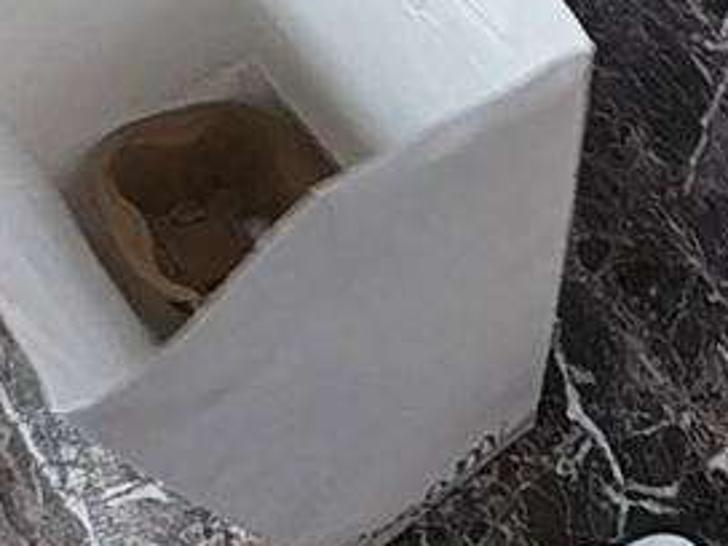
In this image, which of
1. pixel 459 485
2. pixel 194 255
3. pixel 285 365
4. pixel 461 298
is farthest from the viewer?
pixel 194 255

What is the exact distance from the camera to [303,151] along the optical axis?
1.400 feet

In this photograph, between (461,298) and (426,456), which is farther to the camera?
(426,456)

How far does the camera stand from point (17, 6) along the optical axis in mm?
307

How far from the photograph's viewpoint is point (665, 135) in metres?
0.439

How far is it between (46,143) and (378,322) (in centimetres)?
24.4

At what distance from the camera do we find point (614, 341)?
0.406 meters

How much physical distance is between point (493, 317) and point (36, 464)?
0.282m

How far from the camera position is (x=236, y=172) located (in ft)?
1.468

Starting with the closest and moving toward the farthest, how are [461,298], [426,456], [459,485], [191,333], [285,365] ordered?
1. [191,333]
2. [285,365]
3. [461,298]
4. [426,456]
5. [459,485]

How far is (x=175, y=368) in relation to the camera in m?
0.156

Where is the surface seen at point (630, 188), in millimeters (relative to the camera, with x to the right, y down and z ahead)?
(129, -41, 432)

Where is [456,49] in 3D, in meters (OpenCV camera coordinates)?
(0.021, -0.051, 0.205)

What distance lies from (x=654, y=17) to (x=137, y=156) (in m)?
0.279

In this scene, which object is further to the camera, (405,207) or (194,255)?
(194,255)

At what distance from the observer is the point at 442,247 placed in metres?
0.188

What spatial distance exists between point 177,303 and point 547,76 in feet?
0.820

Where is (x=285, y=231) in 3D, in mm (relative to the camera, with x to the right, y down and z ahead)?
(-13, -7, 145)

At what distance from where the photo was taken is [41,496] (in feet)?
1.385

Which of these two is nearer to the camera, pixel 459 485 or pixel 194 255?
pixel 459 485

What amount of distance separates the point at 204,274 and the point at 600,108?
8.42 inches

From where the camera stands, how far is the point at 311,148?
0.425 metres

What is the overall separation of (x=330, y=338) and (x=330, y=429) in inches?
2.00
